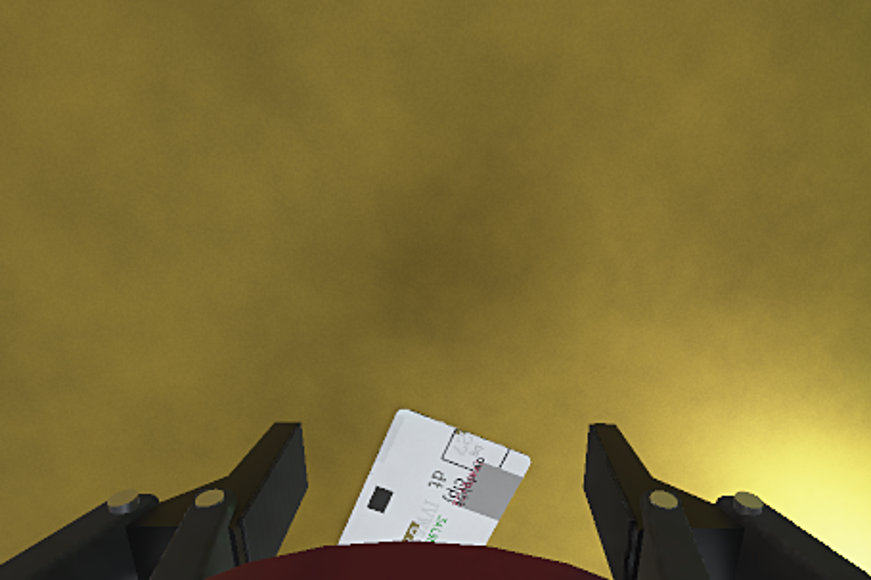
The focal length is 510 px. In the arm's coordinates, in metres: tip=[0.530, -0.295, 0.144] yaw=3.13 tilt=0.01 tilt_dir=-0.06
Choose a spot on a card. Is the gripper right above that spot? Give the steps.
Card: at (435, 485)
Where the gripper would land: (454, 356)
Error right in the image ≈ -0.007 m
Error up in the image ≈ -0.053 m
Image right, in the arm's axes = (cos(yaw), sin(yaw)) = (cos(3.13), sin(3.13)) = (-1.000, 0.012)
Image up, in the arm's axes = (-sin(yaw), cos(yaw)) = (-0.012, -1.000)
Move = error right × image right + error up × image up = -0.007 × (-1.000, 0.012) + (-0.053) × (-0.012, -1.000) = (0.008, 0.053) m
Goal = tip + move = (0.530, -0.295) + (0.008, 0.053) = (0.538, -0.242) m
Distance to move = √(0.008² + 0.053²) = 0.054 m
Lined up (within 0.02 m)? 0.054 ≥ 0.02, so no
